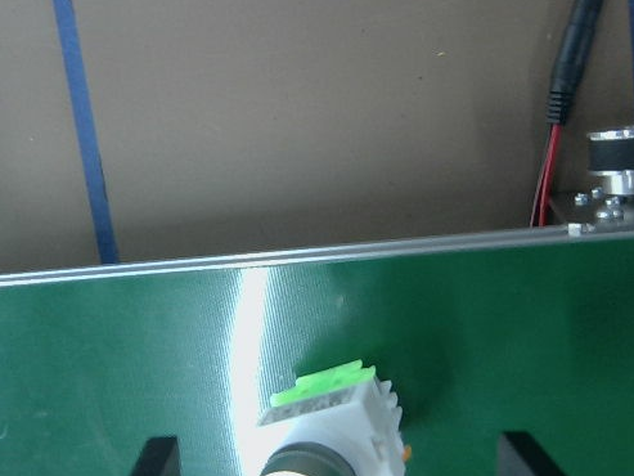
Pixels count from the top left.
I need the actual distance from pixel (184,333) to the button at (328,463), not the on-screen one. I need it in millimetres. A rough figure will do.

74

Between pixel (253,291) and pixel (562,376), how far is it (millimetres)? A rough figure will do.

101

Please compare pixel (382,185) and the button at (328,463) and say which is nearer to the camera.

button at (328,463)

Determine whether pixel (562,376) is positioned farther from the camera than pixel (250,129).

No.

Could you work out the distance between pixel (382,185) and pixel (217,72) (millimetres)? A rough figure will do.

89

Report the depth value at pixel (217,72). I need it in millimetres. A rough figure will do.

263

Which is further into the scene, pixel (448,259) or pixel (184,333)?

pixel (184,333)

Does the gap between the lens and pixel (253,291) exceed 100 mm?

Yes.

